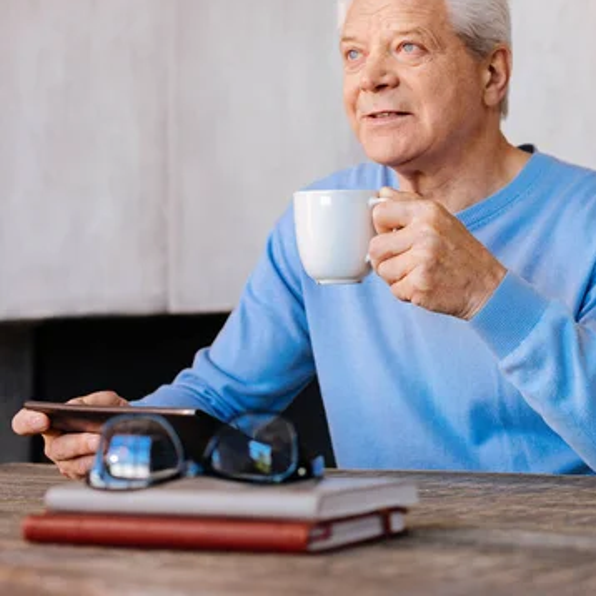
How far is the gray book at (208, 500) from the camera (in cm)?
181.6
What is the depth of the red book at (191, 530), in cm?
179.9
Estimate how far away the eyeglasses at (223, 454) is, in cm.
186.7
